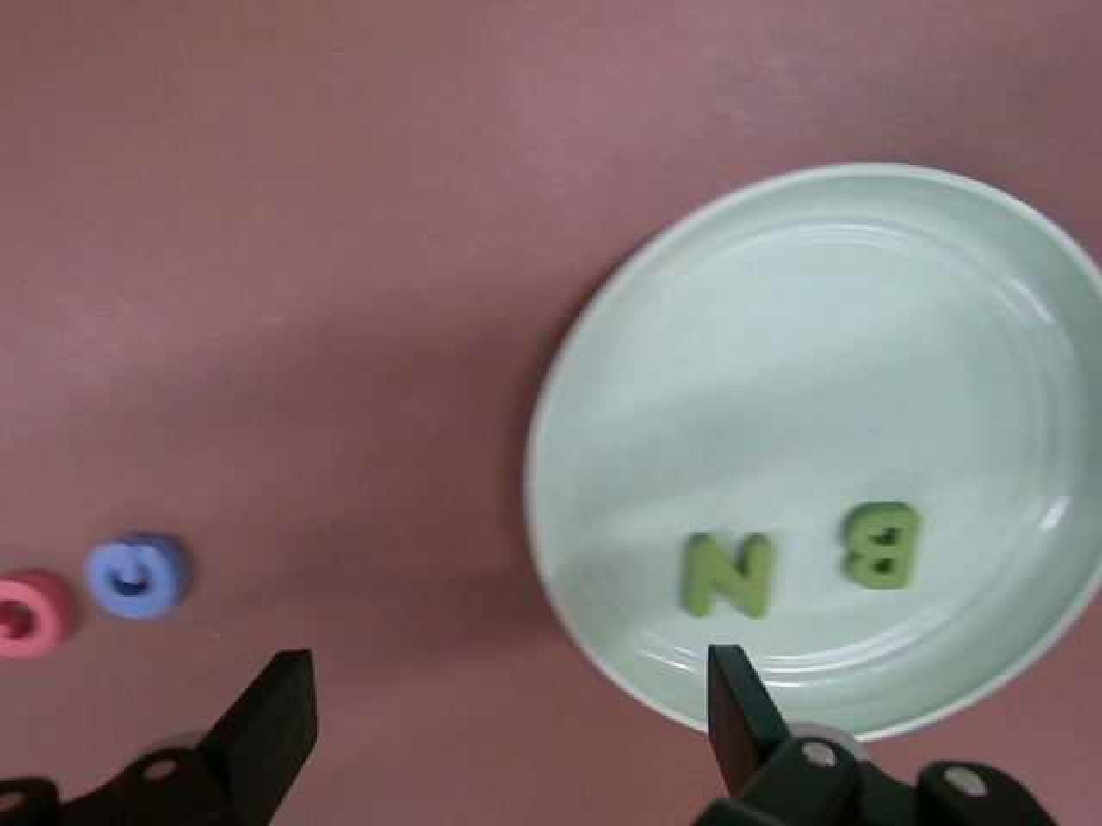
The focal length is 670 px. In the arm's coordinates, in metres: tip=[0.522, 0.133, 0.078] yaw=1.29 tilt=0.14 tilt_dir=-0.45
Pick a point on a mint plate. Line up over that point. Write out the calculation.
Mint plate: at (827, 222)
Going straight down, the gripper lands at: (527, 522)
Gap right in the image ≈ 0.098 m
Gap up in the image ≈ 0.104 m
Image right, in the arm's axes = (cos(yaw), sin(yaw)) = (cos(1.29), sin(1.29)) = (0.277, 0.961)
Image up, in the arm's axes = (-sin(yaw), cos(yaw)) = (-0.961, 0.277)
Move = gap right × image right + gap up × image up = 0.098 × (0.277, 0.961) + 0.104 × (-0.961, 0.277) = (-0.073, 0.123) m
Target = tip + move = (0.522, 0.133) + (-0.073, 0.123) = (0.449, 0.256) m
Distance to move = √((-0.073)² + 0.123²) = 0.143 m
Already lined up (within 0.02 m)? 0.143 ≥ 0.02, so no
